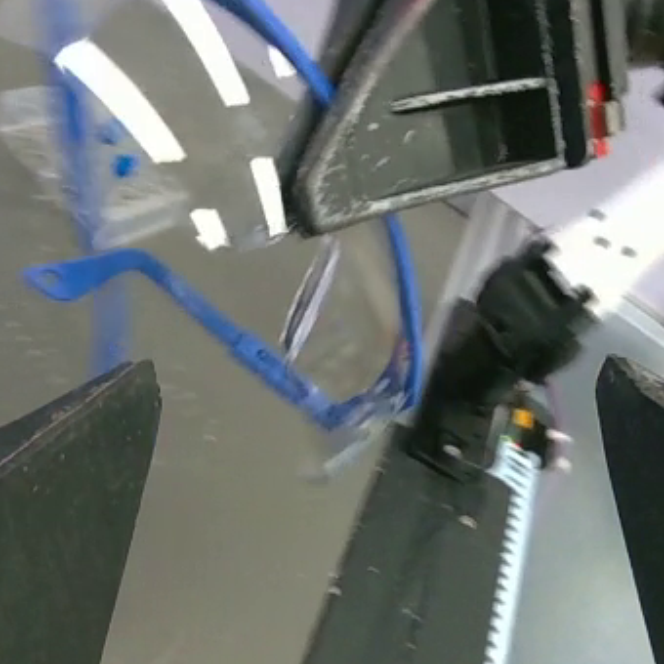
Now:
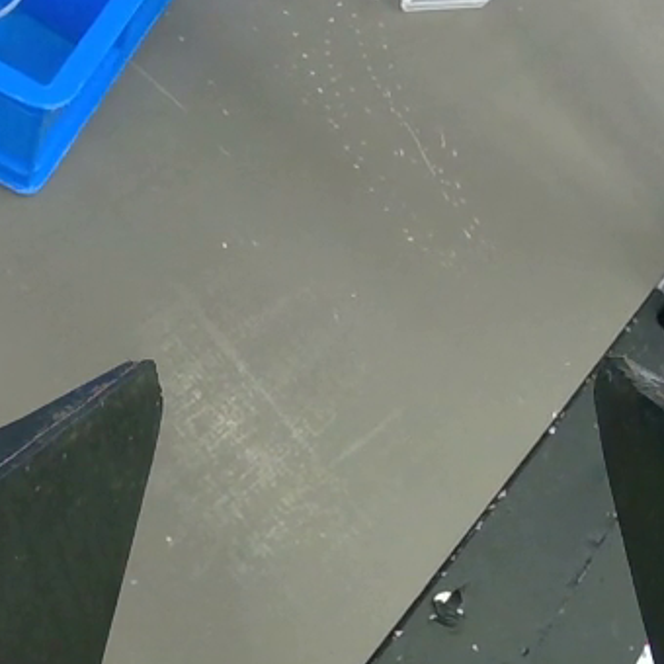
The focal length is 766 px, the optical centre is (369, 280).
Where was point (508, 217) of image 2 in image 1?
[245, 408]
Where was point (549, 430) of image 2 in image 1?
[334, 592]
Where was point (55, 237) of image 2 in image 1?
out of view
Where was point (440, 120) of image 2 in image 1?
[158, 341]
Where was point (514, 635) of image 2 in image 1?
out of view
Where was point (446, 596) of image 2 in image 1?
out of view
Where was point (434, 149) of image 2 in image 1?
[159, 370]
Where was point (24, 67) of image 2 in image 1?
out of view
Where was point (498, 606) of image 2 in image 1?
out of view
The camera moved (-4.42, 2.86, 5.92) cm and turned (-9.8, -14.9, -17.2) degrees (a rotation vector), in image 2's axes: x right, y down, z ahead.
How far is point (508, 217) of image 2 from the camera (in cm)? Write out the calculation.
In image 1: (245, 408)
Lens distortion: small
With the camera's turn undone = (245, 408) rotated by (9.8, 14.9, 17.2) degrees = (431, 265)
Parallax in x = 431 - 508 = -77 px
Pixels from centre = 431 - 369 = 62 px
Depth = (focal length * move right - pixels from centre * move ahead) / parallax = (766 * (-4.42) - 62 * 5.92) / (-77) = (-3385.72 - 367.04) / (-77) = -3752.76 / (-77) = 48.7 cm
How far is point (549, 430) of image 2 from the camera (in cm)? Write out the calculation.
In image 1: (334, 592)
Lens distortion: small
With the camera's turn undone = (334, 592) rotated by (9.8, 14.9, 17.2) degrees = (461, 457)
Parallax in x = 461 - 549 = -88 px
Pixels from centre = 461 - 369 = 92 px
Depth = (focal length * move right - pixels from centre * move ahead) / parallax = (766 * (-4.42) - 92 * 5.92) / (-88) = (-3385.72 - 544.64) / (-88) = -3930.36 / (-88) = 44.7 cm
